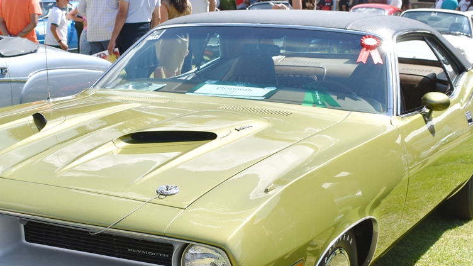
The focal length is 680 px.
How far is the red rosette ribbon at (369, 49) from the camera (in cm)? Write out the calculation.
Edge pixels: (365, 35), (365, 63)
Actual size ≈ 14.0 cm
Apparent size = 63 - 35 = 28 px
Distance from the camera = focal length · actual size / apparent size = 680 · 14.0 / 28 = 340.0 cm
